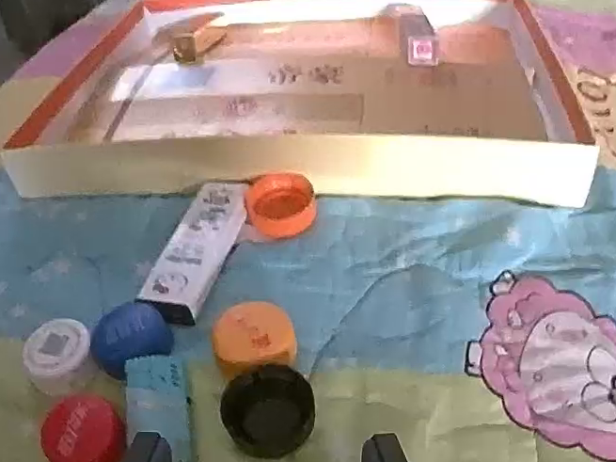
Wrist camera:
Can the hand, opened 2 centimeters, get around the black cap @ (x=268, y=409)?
No
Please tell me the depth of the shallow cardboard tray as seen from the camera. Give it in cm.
It's roughly 25.9 centimeters from the lens.
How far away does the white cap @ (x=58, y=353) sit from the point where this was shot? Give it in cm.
Roughly 21.1 centimeters from the viewpoint.
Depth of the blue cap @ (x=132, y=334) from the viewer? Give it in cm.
I'd estimate 21.0 centimeters.
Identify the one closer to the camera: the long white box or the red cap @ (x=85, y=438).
It's the red cap.
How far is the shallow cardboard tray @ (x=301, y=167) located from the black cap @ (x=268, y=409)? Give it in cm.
About 12.0 centimeters apart.
